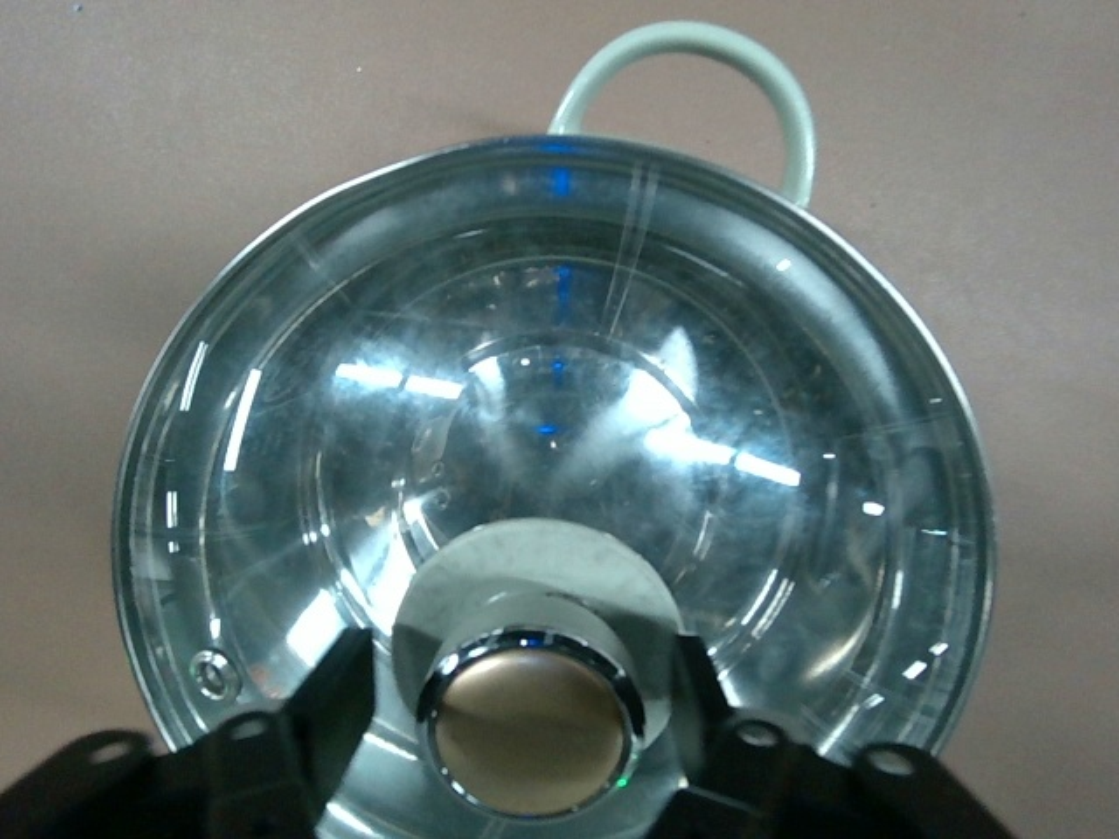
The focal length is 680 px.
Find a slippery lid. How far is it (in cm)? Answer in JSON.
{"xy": [597, 332], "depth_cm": 21.5}
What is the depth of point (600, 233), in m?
0.194
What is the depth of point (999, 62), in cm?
28.2
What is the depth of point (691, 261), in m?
0.193
